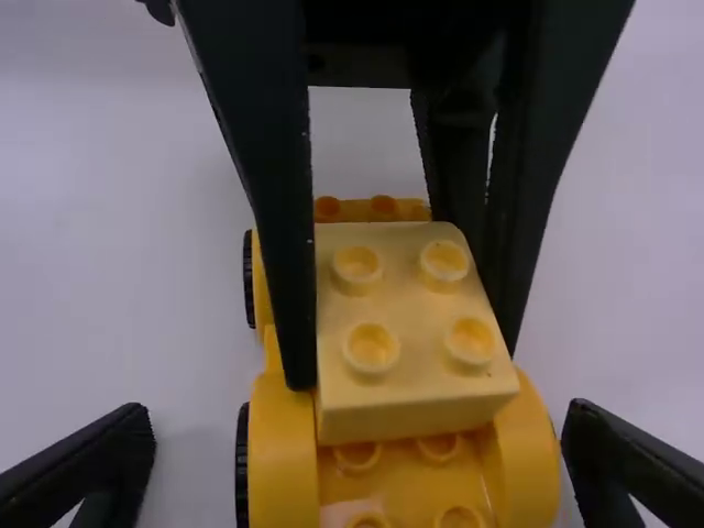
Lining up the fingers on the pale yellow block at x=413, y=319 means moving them 1.0 centimetres right and 3.1 centimetres up.
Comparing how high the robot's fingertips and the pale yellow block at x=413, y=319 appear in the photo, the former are lower.
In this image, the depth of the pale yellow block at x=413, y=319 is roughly 7.7 centimetres.
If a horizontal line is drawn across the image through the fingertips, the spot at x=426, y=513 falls below it.
